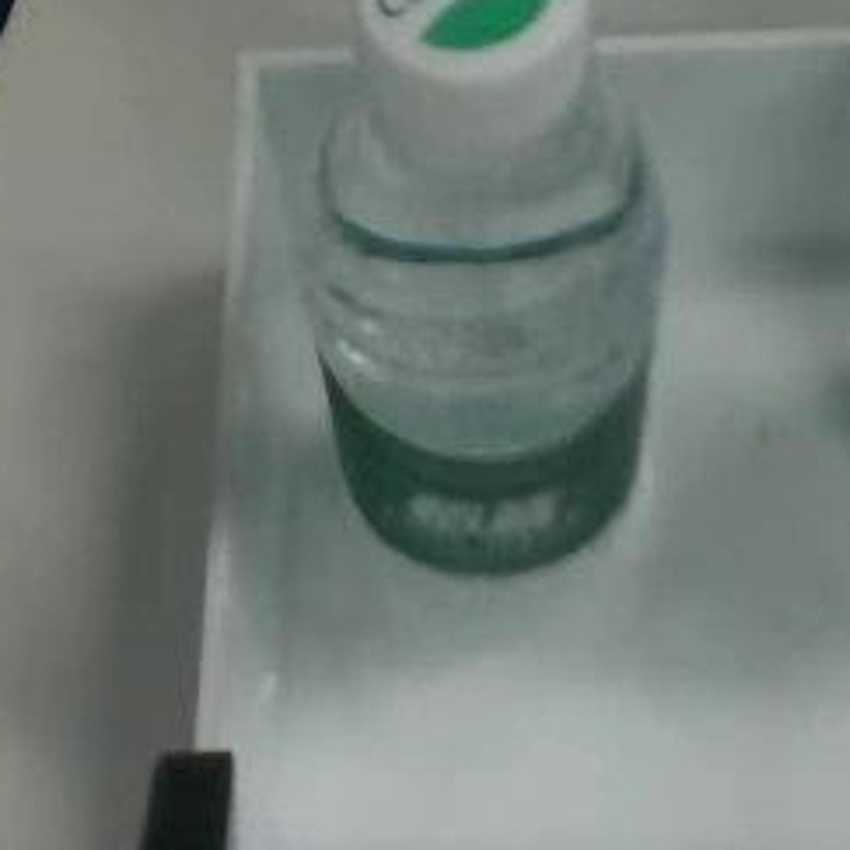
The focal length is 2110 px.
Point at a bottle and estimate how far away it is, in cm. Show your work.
Pixel: (487, 208)
Opposite edges: (309, 232), (662, 232)
Size in the image = 662 - 309 = 353 px
Actual size ≈ 5.6 cm
Depth = focal length * actual size / size in the image = 2110 * 5.6 / 353 = 33.5 cm
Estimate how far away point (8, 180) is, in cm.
51.2
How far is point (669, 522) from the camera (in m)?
0.451
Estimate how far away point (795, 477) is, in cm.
45.2
